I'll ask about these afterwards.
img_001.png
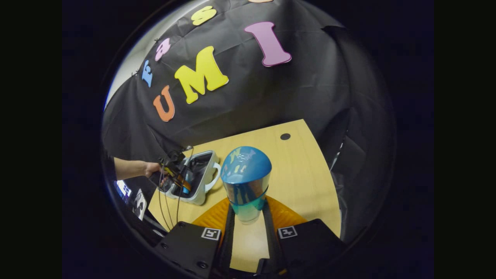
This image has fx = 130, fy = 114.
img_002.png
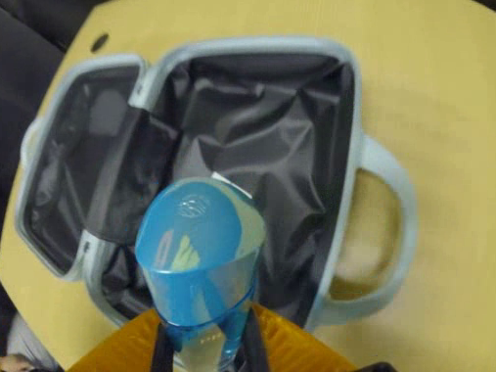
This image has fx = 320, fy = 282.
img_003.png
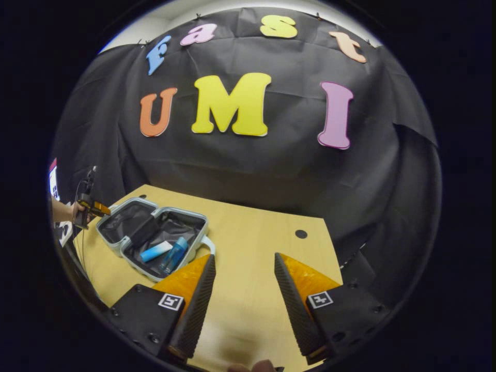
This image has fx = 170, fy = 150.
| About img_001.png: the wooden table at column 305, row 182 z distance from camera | 0.412 meters |
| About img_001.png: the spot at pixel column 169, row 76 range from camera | 0.589 meters |
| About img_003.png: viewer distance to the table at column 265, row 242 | 0.584 meters |
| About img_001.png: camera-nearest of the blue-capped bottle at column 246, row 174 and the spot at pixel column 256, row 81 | the blue-capped bottle at column 246, row 174 |
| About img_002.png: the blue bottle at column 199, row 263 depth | 0.080 meters |
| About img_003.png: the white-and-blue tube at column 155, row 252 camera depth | 0.425 meters |
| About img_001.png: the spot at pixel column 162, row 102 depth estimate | 0.740 meters |
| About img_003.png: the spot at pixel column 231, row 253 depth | 0.512 meters |
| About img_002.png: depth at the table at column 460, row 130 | 0.287 meters |
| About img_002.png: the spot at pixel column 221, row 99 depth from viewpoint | 0.359 meters |
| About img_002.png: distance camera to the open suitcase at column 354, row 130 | 0.250 meters |
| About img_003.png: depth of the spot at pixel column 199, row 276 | 0.102 meters |
